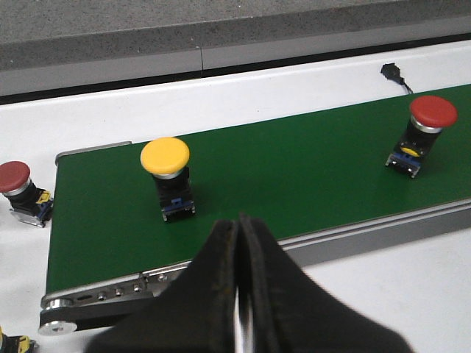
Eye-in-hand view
Edge to edge, the yellow button at (165, 154) spans 37 millimetres.
The estimated depth of the yellow button at (165, 154) from the camera is 274 millimetres.
The z-distance from the camera to the red button at (432, 110) is 313 millimetres.
A straight line from the yellow button at (165, 154) to the red button at (432, 110) would be 229 millimetres long.
